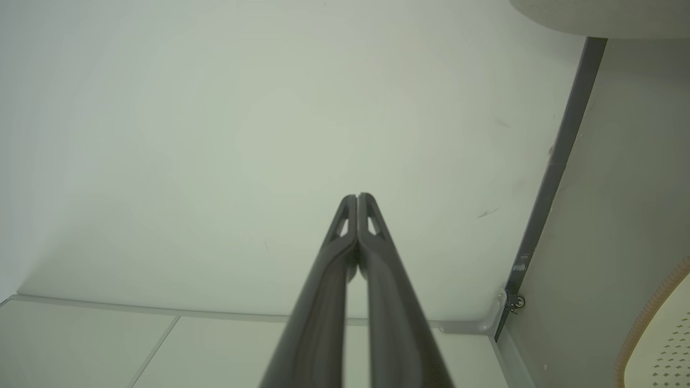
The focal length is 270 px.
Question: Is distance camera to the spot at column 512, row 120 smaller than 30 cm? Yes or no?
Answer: no

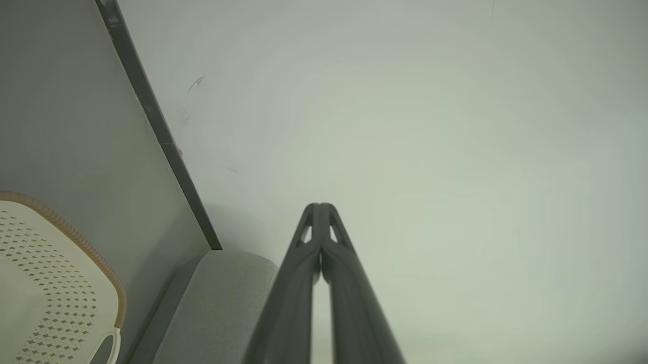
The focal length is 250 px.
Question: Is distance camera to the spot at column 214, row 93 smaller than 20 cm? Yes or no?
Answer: no

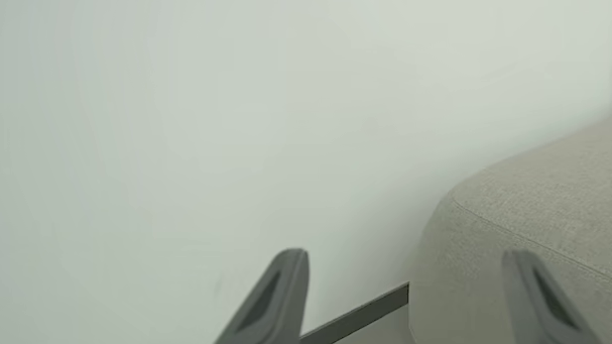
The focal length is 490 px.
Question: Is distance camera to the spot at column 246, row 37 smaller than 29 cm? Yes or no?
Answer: no

